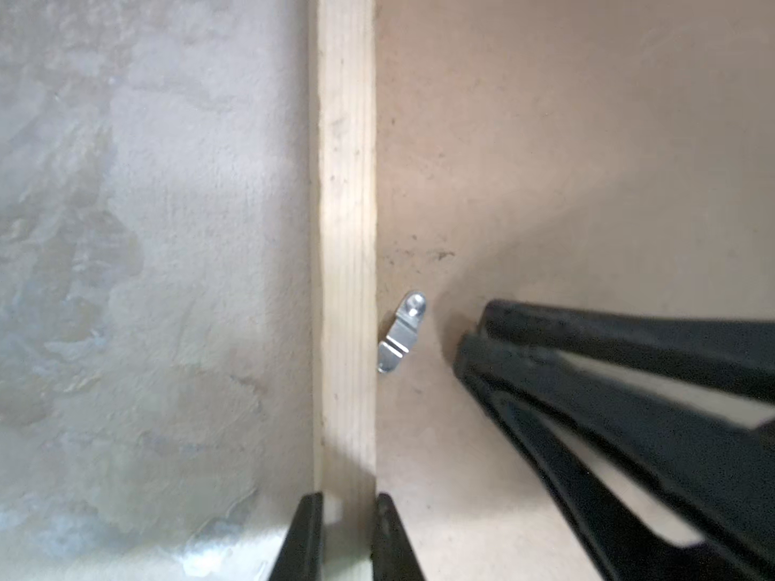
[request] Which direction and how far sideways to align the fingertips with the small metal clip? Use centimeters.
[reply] Approximately 1.7 cm to the right.
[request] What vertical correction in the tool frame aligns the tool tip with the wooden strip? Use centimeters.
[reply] Approximately 9.7 cm up.
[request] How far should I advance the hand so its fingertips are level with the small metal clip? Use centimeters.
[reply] 3.1 cm from the fingertips.
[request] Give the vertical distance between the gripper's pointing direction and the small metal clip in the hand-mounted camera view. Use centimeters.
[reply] Shift 3.3 cm up to line up.
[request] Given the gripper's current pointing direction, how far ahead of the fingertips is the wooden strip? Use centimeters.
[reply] I'd say 4.7 cm.
